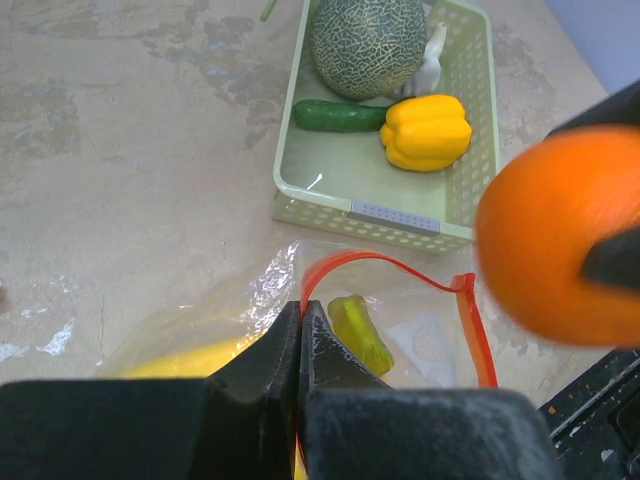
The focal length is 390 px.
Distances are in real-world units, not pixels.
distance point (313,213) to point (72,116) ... 23.8 cm
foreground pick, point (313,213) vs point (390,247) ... point (313,213)
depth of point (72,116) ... 35.2 cm
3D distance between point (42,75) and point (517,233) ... 42.7 cm
